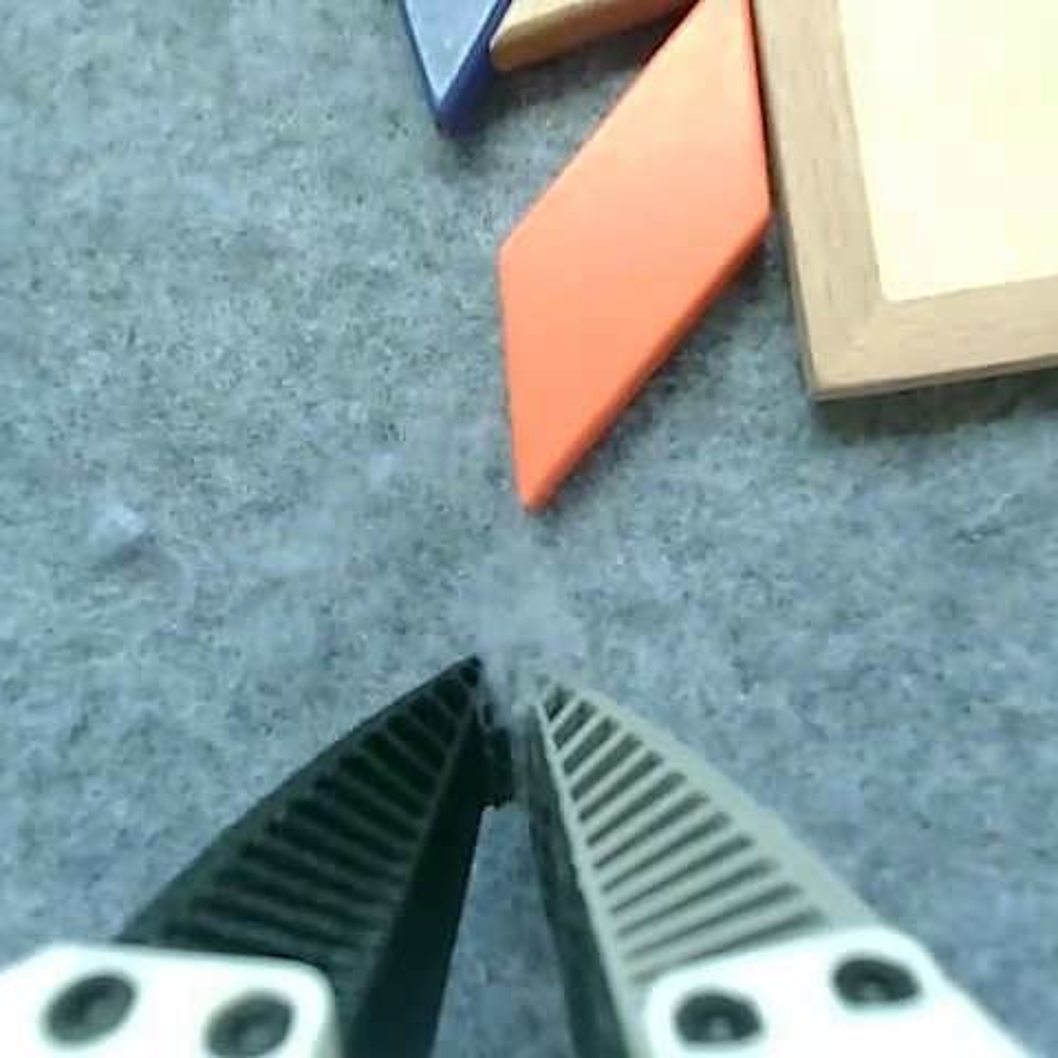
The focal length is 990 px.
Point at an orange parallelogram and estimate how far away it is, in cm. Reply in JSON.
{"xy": [613, 265], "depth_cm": 12.7}
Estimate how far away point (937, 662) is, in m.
0.128
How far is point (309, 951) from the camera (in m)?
0.083
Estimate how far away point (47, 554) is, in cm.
14.6
